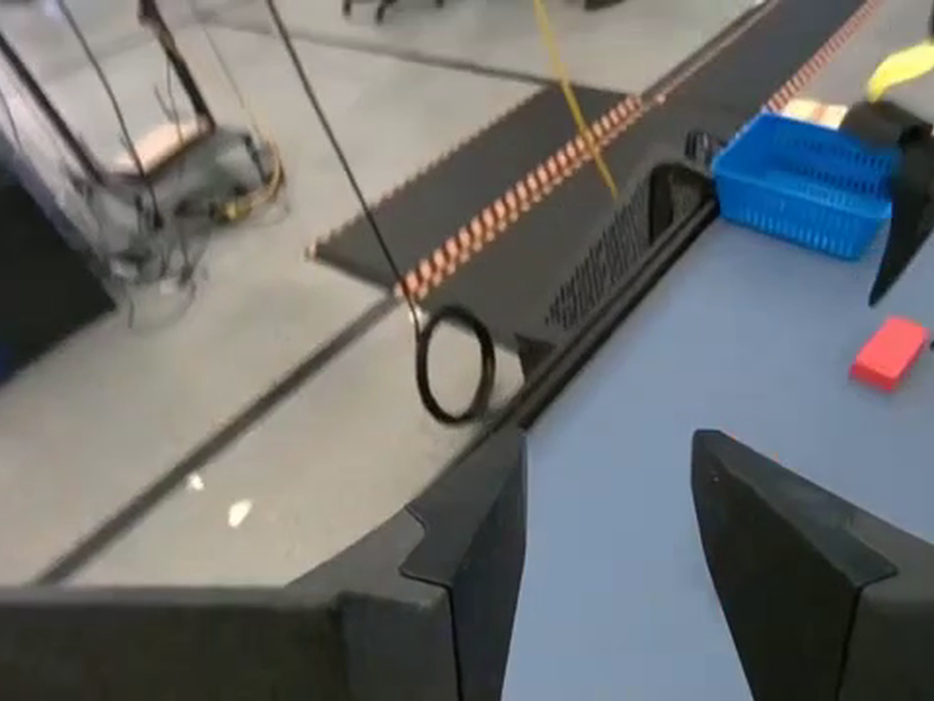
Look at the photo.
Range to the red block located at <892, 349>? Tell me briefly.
About 44.1 centimeters.
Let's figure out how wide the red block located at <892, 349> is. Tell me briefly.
roughly 3.1 centimeters
